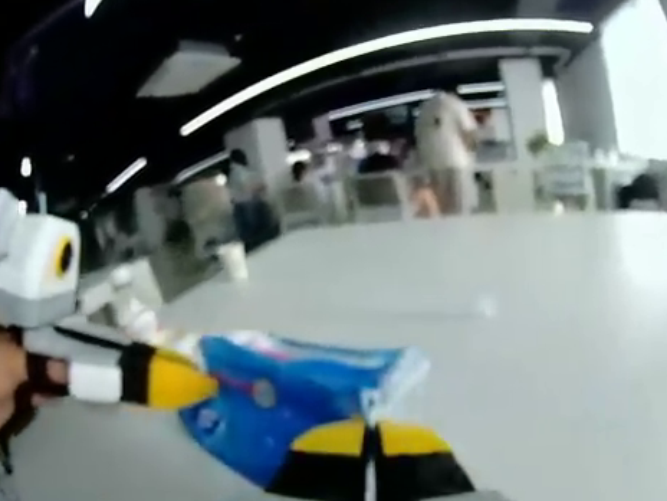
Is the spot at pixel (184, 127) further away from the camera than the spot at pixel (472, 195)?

yes

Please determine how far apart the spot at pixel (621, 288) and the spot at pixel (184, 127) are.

5.66 m

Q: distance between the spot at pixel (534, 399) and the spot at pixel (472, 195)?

2.59 m

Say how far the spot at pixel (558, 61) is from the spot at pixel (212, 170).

6.50 m

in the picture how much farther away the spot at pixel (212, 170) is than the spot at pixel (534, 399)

4.96 m

